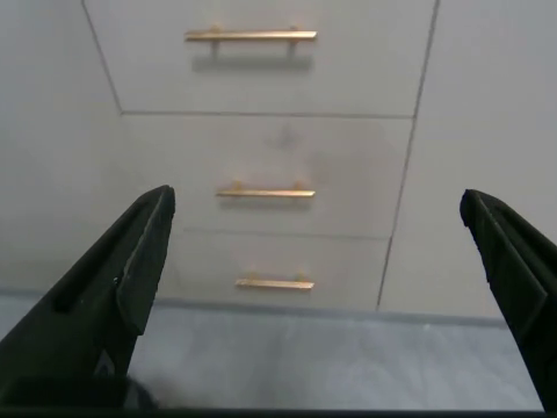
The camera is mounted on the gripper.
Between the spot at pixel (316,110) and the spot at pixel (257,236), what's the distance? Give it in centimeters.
27.9 cm
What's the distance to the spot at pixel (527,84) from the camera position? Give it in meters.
0.433 m
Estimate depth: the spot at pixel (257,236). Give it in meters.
0.691 m
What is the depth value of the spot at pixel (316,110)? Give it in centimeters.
49.3 cm
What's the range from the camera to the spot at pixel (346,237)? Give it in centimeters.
66.4 cm
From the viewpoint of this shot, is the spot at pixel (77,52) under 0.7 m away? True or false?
true
